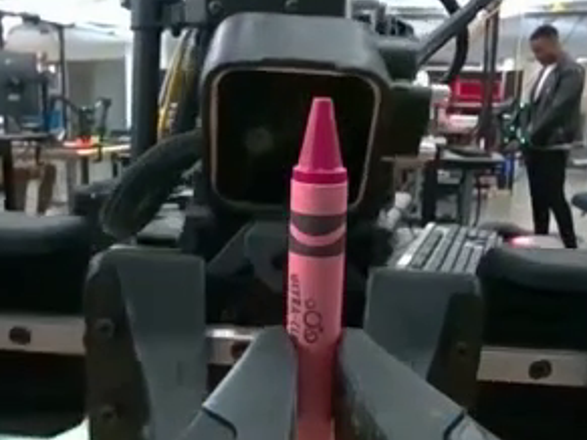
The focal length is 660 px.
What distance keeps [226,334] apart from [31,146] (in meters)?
4.717

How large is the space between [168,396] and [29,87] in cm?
457.2

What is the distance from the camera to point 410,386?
0.084m

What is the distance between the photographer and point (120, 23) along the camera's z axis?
5.313m

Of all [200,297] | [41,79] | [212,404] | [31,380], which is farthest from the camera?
[41,79]

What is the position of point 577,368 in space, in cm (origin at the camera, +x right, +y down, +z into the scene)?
(7.5, 4.0, 17.6)

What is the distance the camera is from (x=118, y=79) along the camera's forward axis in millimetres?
5324

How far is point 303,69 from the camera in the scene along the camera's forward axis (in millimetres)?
161

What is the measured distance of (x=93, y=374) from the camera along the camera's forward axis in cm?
15.6

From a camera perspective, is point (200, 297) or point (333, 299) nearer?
point (333, 299)

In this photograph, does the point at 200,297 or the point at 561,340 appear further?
the point at 561,340

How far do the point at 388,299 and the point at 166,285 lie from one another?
5.2 cm

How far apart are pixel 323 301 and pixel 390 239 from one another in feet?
0.314

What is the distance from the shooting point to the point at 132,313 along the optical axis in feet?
0.490

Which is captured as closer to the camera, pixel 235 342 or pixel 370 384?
pixel 370 384

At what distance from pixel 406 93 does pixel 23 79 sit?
453.4 cm

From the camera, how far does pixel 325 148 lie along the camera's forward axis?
9.5 centimetres

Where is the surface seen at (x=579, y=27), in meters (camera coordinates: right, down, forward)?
(2.178, -1.467, 5.164)

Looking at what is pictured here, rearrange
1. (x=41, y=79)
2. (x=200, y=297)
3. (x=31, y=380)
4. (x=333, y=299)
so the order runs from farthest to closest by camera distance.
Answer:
(x=41, y=79), (x=31, y=380), (x=200, y=297), (x=333, y=299)

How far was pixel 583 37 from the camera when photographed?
5169 mm

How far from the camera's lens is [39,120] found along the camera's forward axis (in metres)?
4.331

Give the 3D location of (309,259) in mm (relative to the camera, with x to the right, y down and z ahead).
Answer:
(2, 6, 96)

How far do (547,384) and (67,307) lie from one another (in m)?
0.136
